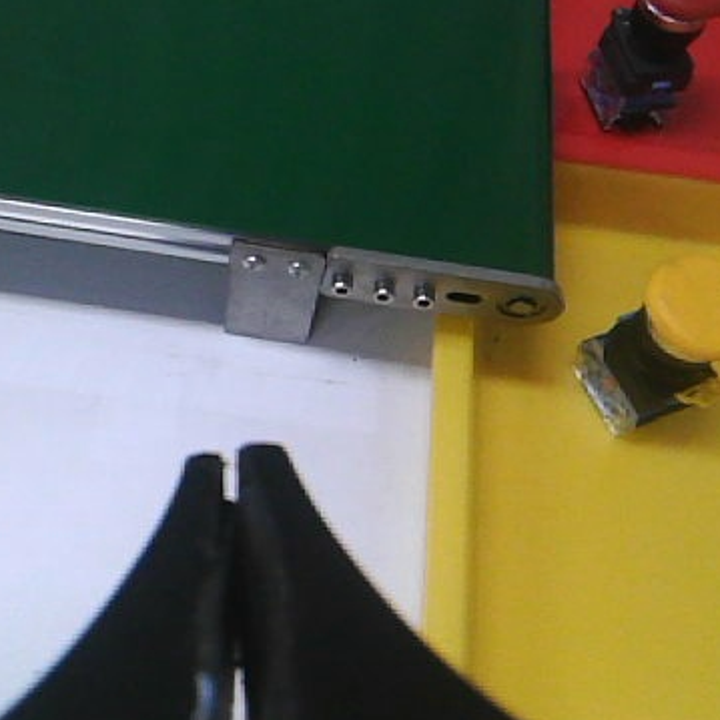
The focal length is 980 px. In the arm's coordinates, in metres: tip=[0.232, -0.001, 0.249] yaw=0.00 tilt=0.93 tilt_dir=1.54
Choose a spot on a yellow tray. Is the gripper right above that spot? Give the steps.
Yellow tray: at (656, 590)
Where the gripper would land: below the picture
Offset right in the picture ≈ 0.154 m
Offset up in the picture ≈ 0.053 m
Picture right, in the arm's axes = (cos(yaw), sin(yaw)) = (cos(0.00), sin(0.00)) = (1.000, 0.000)
Picture up, in the arm's axes = (-sin(yaw), cos(yaw)) = (0.000, 1.000)
Move = offset right · picture right + offset up · picture up = 0.154 · (1.000, 0.000) + 0.053 · (0.000, 1.000) = (0.154, 0.053) m
Goal = tip + move = (0.232, -0.001) + (0.154, 0.053) = (0.386, 0.052) m
Length of the move = √(0.154² + 0.053²) = 0.163 m
Lined up (within 0.02 m)? 0.163 ≥ 0.02, so no
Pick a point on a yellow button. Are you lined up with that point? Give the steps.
Yellow button: at (704, 309)
Where the gripper would land: below the picture
Offset right in the picture ≈ 0.158 m
Offset up in the picture ≈ 0.124 m
Picture right, in the arm's axes = (cos(yaw), sin(yaw)) = (cos(0.00), sin(0.00)) = (1.000, 0.000)
Picture up, in the arm's axes = (-sin(yaw), cos(yaw)) = (0.000, 1.000)
Move = offset right · picture right + offset up · picture up = 0.158 · (1.000, 0.000) + 0.124 · (0.000, 1.000) = (0.158, 0.124) m
Goal = tip + move = (0.232, -0.001) + (0.158, 0.124) = (0.390, 0.123) m
Length of the move = √(0.158² + 0.124²) = 0.201 m
Lined up (within 0.02 m)? 0.201 ≥ 0.02, so no
